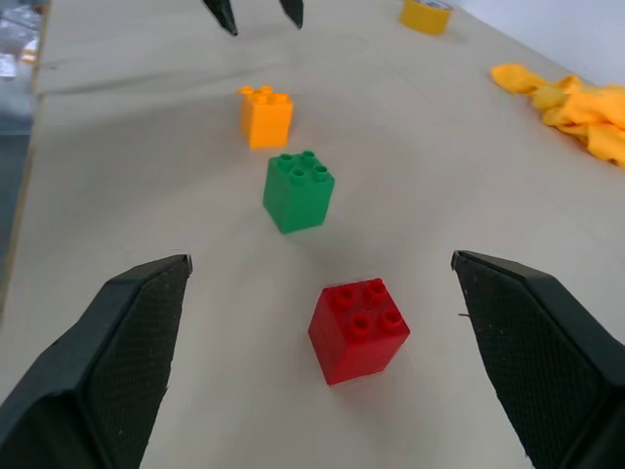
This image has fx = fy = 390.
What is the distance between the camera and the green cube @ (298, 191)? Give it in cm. around 22.6 cm
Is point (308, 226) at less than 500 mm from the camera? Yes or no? yes
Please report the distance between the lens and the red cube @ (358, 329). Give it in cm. around 16.3 cm
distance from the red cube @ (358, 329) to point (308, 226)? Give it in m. around 0.101 m
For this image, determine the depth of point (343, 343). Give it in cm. around 16.5 cm
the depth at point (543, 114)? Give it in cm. around 46.6 cm
